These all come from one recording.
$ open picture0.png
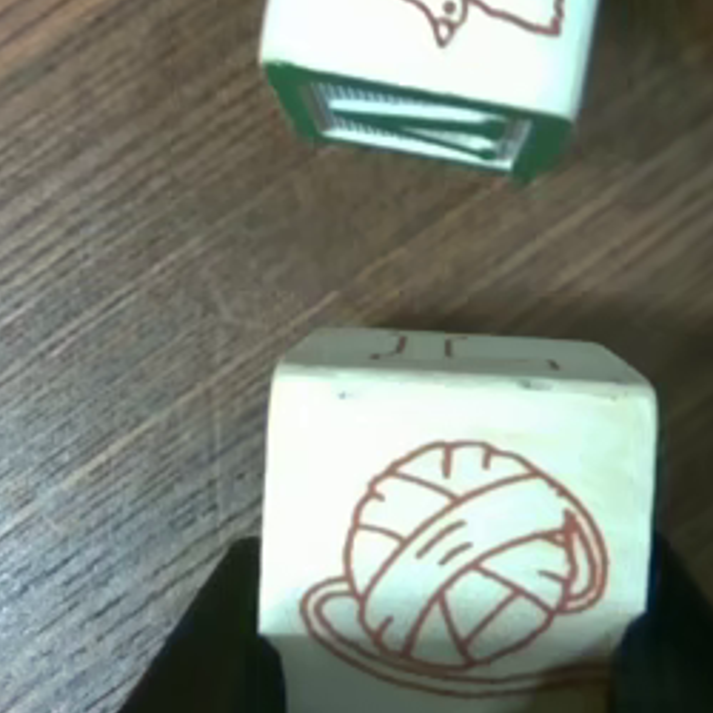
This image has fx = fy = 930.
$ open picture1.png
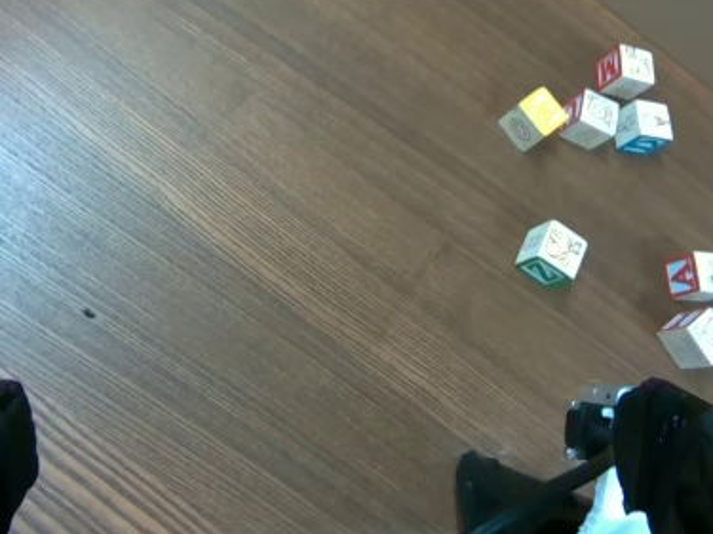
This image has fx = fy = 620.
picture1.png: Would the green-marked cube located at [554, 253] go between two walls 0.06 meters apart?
yes
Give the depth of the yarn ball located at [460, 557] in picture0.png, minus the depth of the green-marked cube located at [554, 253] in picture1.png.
-0.326 meters
